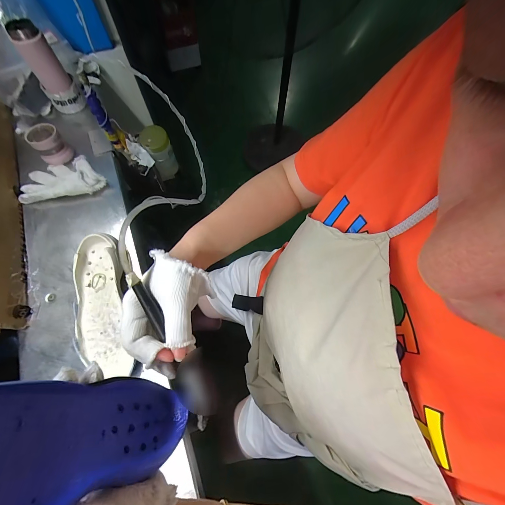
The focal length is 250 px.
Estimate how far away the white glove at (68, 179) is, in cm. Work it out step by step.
Endpoints: (18, 196), (107, 182)
Physical span ~ 21.1 cm
Apparent span = sqrt((107 - 18)**2 + (196 - 182)**2) = 90 px
Depth = focal length * physical span / apparent span = 250 * 21.1 / 90 = 58.6 cm
